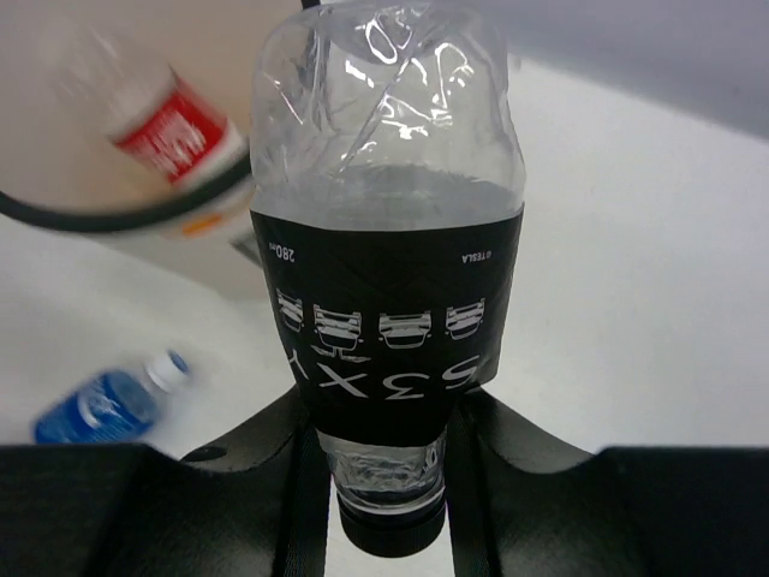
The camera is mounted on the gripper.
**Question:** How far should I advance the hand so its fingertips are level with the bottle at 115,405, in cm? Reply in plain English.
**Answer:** Ignoring sideways offset, the bottle at 115,405 is ahead of the fingertips along the gripper's axis by 9 centimetres.

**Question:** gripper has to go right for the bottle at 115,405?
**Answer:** nope

